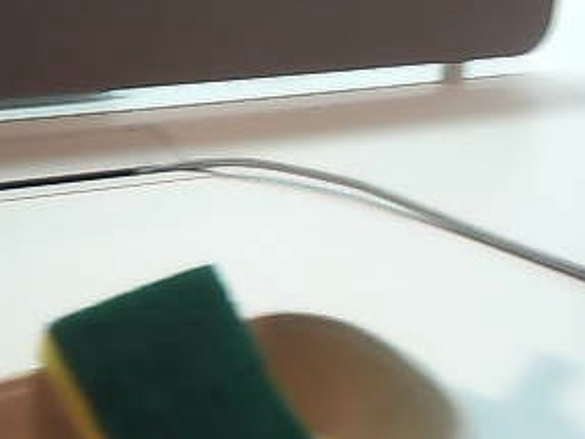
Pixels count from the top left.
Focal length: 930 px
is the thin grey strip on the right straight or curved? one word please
curved

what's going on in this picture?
a blurry close-up of a green and yellow sponge in front of a rounded brownish thing on a white surface, with a thin grey strip curving behind them and a dark panel at the top.

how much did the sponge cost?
can't tell the price from a photo.

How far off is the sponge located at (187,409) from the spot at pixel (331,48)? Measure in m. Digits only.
0.521

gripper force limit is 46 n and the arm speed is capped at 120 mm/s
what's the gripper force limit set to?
46 n

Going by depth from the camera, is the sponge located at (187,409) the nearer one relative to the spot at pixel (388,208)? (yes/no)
yes

